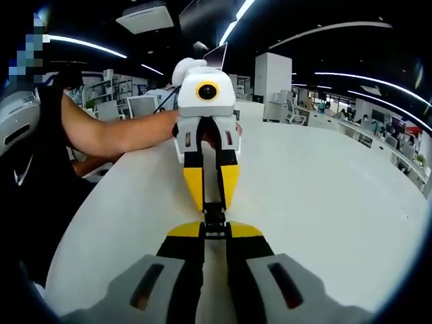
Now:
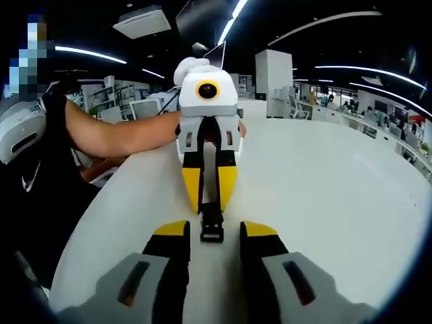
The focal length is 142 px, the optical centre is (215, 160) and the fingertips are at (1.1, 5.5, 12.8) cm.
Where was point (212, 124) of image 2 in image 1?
[210, 124]
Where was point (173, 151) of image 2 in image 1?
[170, 150]
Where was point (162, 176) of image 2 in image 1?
[158, 175]
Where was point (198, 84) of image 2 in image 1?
[198, 84]
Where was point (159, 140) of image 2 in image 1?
[155, 138]
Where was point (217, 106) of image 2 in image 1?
[215, 106]
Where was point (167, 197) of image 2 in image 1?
[163, 196]
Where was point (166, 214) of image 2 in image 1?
[164, 214]
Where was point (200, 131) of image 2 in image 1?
[198, 131]
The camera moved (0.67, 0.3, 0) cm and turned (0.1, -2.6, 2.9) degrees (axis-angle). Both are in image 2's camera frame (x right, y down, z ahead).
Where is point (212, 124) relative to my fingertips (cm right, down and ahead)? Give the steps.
Same point in image 1: (210, 124)
Lens distortion: small
With the camera's turn undone = (210, 124) rotated by (-0.1, 2.6, -2.9) degrees = (215, 124)
Shift in x = 215 - 212 = 3 px, too small to triangulate
Depth by eye: about 18.8 cm
Right of the camera = (x - centre x) * depth / focal length = (212 - 215) * 18.8 / 142 = -0.4 cm
Down from the camera = (y - centre y) * depth / focal length = (124 - 160) * 18.8 / 142 = -4.8 cm
Offset = (right, down, depth) - fingertips = (-0.4, -4.8, 18.8) - (1.1, 5.5, 12.8) = (-1.5, -10.3, 6.0) cm
Between the fingers? no
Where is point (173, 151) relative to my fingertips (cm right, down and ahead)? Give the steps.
Same point in image 1: (170, 150)
Lens distortion: small
With the camera's turn undone = (170, 150) rotated by (-0.1, 2.6, -2.9) degrees = (177, 152)
Shift in x = 177 - 173 = 4 px, too small to triangulate
Depth by eye: about 31.7 cm
Right of the camera: about -9.7 cm
Down from the camera: about -2.2 cm
Offset = (right, down, depth) - fingertips = (-9.7, -2.2, 31.7) - (1.1, 5.5, 12.8) = (-10.8, -7.7, 18.9) cm
Between the fingers? no
